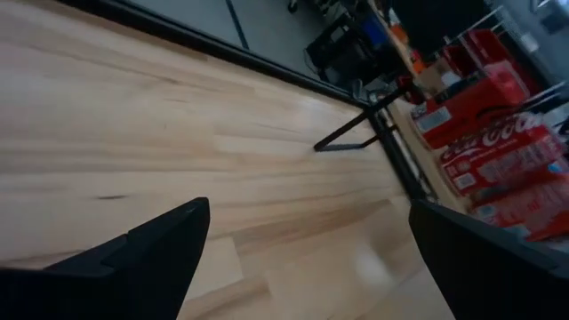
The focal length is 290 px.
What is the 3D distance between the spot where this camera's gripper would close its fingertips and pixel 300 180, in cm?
30.5

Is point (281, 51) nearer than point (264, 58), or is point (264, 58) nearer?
point (264, 58)

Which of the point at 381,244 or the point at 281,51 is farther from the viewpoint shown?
the point at 281,51

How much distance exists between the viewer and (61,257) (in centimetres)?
18.4

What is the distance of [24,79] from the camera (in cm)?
21.9

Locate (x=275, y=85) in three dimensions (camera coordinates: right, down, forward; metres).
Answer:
(-0.019, -0.133, 0.497)

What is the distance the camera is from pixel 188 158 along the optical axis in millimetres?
294

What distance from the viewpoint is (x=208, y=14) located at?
78.21 inches

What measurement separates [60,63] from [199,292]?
0.229 meters

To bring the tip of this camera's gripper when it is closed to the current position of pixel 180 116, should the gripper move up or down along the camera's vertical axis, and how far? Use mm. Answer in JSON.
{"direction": "up", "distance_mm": 69}

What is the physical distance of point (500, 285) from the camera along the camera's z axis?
0.223ft

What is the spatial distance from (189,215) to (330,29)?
314.5cm

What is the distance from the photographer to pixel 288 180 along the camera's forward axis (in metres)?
0.394

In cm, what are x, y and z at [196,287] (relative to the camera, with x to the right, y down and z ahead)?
(-7.4, 10.3, 23.6)

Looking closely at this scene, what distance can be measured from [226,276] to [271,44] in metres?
2.472

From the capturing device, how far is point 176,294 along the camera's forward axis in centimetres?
8.1

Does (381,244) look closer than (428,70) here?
Yes

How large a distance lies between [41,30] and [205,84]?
0.163 metres

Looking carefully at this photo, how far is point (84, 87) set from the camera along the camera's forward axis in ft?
0.823

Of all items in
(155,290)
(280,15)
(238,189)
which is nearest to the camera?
(155,290)

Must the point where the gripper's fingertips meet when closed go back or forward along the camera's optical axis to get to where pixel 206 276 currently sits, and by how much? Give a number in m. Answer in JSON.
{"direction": "forward", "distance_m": 0.138}

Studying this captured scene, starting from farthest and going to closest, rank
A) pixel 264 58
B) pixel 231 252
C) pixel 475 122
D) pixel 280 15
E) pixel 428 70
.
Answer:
pixel 280 15 > pixel 428 70 > pixel 264 58 > pixel 475 122 > pixel 231 252

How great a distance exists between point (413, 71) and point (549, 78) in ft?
6.027

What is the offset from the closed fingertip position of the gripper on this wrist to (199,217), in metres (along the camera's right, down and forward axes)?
(-0.039, -0.001, -0.014)

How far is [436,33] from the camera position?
3.580 metres

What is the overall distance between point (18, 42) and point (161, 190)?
0.531 feet

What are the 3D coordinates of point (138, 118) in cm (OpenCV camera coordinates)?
(-14.1, -4.2, 27.3)
